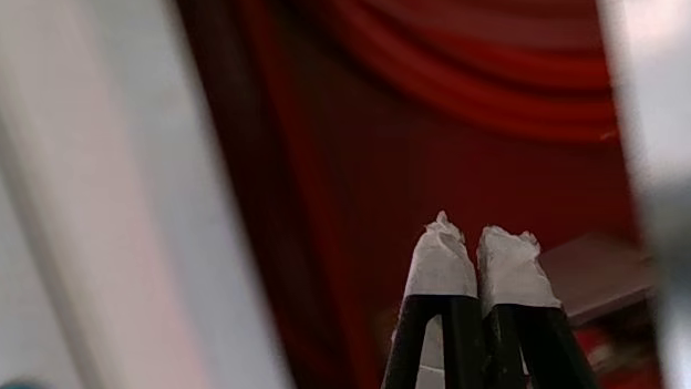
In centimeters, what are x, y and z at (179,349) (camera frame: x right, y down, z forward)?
(-12.7, 12.0, 55.6)

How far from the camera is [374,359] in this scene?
1.608 ft

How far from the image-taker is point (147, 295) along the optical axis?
1.815 ft

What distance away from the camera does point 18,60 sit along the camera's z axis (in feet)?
1.798

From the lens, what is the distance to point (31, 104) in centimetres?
54.9

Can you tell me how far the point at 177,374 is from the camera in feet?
1.828

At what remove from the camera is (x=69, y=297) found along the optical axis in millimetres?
573

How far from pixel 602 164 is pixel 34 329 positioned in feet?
1.509

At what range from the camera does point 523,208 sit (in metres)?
0.552

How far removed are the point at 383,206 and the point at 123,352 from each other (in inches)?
9.01

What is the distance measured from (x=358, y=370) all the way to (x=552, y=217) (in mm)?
198

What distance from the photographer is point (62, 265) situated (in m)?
0.572

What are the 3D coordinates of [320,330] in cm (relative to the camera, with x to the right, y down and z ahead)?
(-1.6, 9.2, 48.1)

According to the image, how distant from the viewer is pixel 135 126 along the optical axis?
1.164ft

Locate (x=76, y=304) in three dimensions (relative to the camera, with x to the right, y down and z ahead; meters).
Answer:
(-0.208, 0.087, 0.573)
